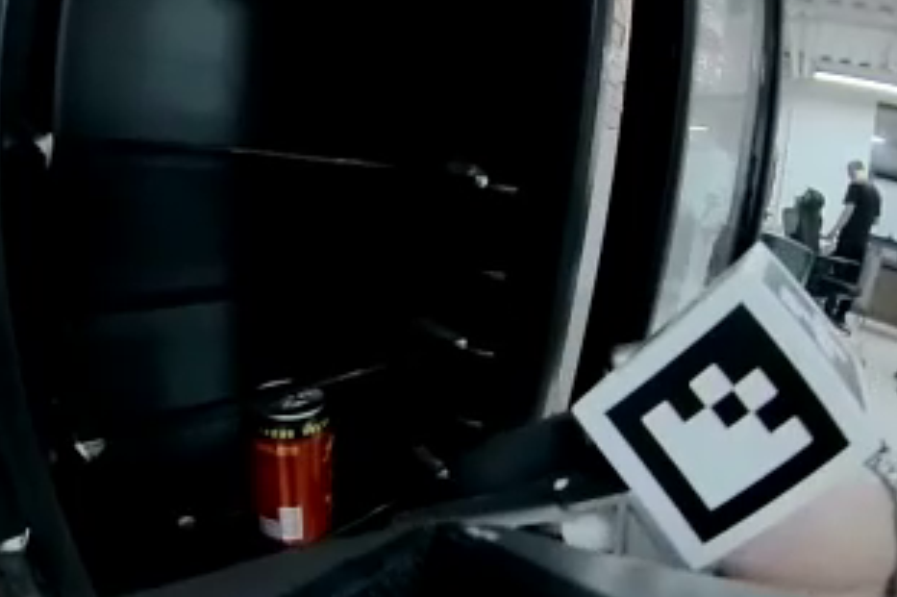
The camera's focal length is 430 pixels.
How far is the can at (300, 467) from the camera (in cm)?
30.8
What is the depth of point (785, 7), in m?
0.410
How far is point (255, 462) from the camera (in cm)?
29.0
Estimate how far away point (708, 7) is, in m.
0.316
